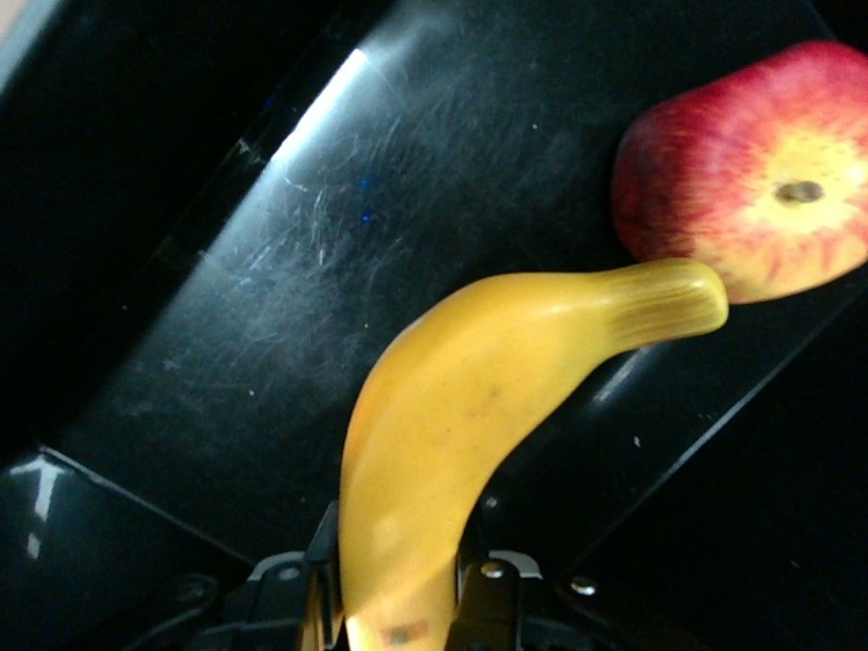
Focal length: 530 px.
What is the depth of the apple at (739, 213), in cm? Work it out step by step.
Real size ≈ 5.8 cm
Opposite edges: (739, 71), (739, 303)
Apparent size = 303 − 71 = 232 px
Distance from the camera = focal length × real size / apparent size = 530 × 5.8 / 232 = 13.2 cm
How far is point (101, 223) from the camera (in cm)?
13.4
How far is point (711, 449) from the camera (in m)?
0.223
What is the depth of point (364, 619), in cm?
12.6
